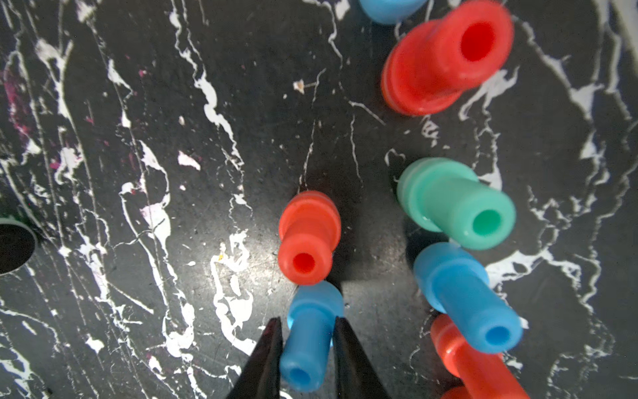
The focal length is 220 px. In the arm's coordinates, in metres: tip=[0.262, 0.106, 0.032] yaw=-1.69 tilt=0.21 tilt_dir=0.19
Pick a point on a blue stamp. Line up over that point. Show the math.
Blue stamp: at (303, 349)
Spot straight below the gripper: (311, 329)
Gap right in the picture ≈ -0.002 m
Gap up in the picture ≈ 0.008 m, after correcting for the viewing angle (in raw pixels, the point is below the landing spot)
Picture right, in the arm's axes = (cos(yaw), sin(yaw)) = (cos(-1.69), sin(-1.69)) = (-0.119, -0.993)
Picture up, in the arm's axes = (-sin(yaw), cos(yaw)) = (0.993, -0.119)
Move = gap right * picture right + gap up * picture up = -0.002 * (-0.119, -0.993) + 0.008 * (0.993, -0.119) = (0.008, 0.001) m
Goal = tip + move = (0.262, 0.106) + (0.008, 0.001) = (0.270, 0.107) m
Distance to move = sqrt(0.008^2 + 0.001^2) = 0.008 m
Lined up already (within 0.02 m)? 0.008 < 0.02, so yes
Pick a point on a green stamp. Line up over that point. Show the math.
Green stamp: at (455, 204)
Spot straight below the gripper: (311, 329)
Gap right in the picture ≈ 0.043 m
Gap up in the picture ≈ 0.056 m
Picture right, in the arm's axes = (cos(yaw), sin(yaw)) = (cos(-1.69), sin(-1.69)) = (-0.119, -0.993)
Picture up, in the arm's axes = (-sin(yaw), cos(yaw)) = (0.993, -0.119)
Move = gap right * picture right + gap up * picture up = 0.043 * (-0.119, -0.993) + 0.056 * (0.993, -0.119) = (0.050, -0.049) m
Goal = tip + move = (0.262, 0.106) + (0.050, -0.049) = (0.312, 0.057) m
Distance to move = sqrt(0.050^2 + (-0.049)^2) = 0.070 m
Lined up already (within 0.02 m)? 0.070 >= 0.02, so no
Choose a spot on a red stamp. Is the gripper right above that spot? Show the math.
Red stamp: at (307, 238)
Spot straight below the gripper: (311, 329)
Gap right in the picture ≈ 0.000 m
Gap up in the picture ≈ 0.045 m
Picture right, in the arm's axes = (cos(yaw), sin(yaw)) = (cos(-1.69), sin(-1.69)) = (-0.119, -0.993)
Picture up, in the arm's axes = (-sin(yaw), cos(yaw)) = (0.993, -0.119)
Move = gap right * picture right + gap up * picture up = 0.000 * (-0.119, -0.993) + 0.045 * (0.993, -0.119) = (0.045, -0.005) m
Goal = tip + move = (0.262, 0.106) + (0.045, -0.005) = (0.307, 0.101) m
Distance to move = sqrt(0.045^2 + (-0.005)^2) = 0.045 m
Lined up (within 0.02 m)? 0.045 >= 0.02, so no
